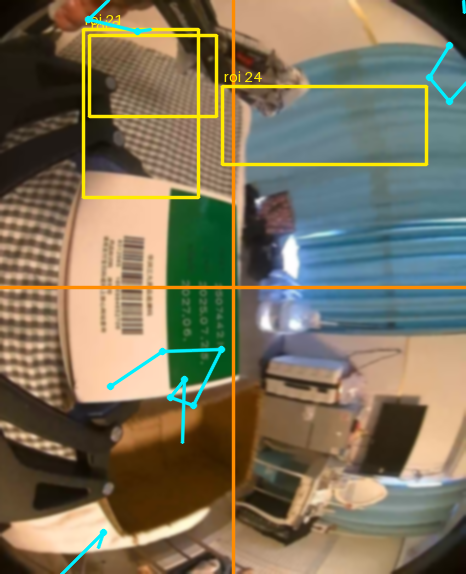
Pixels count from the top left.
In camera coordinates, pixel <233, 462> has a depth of 13 inches.
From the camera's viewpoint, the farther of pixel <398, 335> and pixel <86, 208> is pixel <398, 335>.
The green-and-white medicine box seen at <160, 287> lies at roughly 3 inches from the camera.
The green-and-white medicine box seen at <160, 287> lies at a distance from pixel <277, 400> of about 69 inches.
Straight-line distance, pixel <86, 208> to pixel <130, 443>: 15 inches.
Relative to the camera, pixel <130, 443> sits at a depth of 11 inches.
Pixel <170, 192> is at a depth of 3 inches.
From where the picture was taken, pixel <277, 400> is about 60 inches away.
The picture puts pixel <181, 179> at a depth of 16 inches.
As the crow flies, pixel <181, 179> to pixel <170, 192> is 14 inches.
